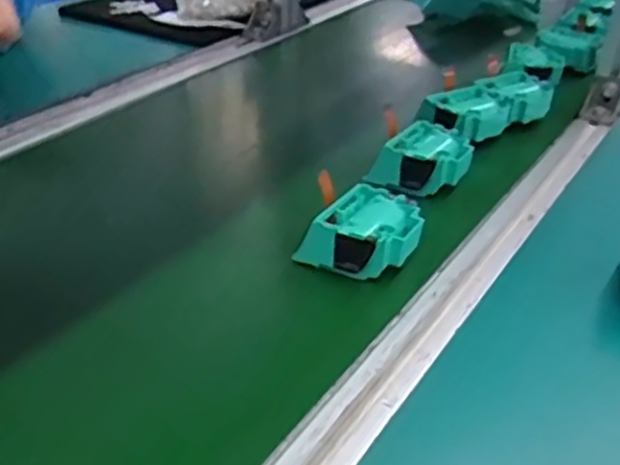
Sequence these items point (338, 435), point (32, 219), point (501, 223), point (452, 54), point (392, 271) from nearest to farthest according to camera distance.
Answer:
point (338, 435), point (392, 271), point (501, 223), point (32, 219), point (452, 54)

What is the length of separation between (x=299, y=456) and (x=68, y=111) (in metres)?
0.532

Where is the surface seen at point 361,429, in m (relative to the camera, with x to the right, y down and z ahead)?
(0.029, 0.110, 0.416)

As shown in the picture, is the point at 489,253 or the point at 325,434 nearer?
the point at 325,434

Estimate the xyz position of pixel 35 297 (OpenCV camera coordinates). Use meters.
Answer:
(-0.275, 0.066, 0.760)

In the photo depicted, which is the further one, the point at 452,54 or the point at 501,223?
the point at 452,54

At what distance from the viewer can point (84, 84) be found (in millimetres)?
941

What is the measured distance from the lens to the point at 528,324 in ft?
3.529

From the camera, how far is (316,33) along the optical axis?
1119 millimetres

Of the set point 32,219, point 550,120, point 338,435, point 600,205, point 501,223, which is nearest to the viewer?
point 338,435

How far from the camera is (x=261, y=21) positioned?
3.472 feet

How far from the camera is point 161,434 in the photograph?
794mm

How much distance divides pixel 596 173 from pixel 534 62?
0.153m

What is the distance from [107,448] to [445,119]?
48.8 cm

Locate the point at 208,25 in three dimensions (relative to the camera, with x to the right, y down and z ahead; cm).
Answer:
(-13.2, -26.8, 102.4)

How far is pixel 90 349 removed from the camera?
787 millimetres

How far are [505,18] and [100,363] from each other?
811mm

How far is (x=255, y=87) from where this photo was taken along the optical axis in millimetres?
1054

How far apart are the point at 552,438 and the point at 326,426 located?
804 millimetres

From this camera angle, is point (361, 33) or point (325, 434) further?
point (361, 33)

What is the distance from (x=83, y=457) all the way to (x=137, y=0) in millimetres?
652

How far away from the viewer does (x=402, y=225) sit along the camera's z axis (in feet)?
1.883

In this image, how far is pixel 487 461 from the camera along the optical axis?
111.3 centimetres
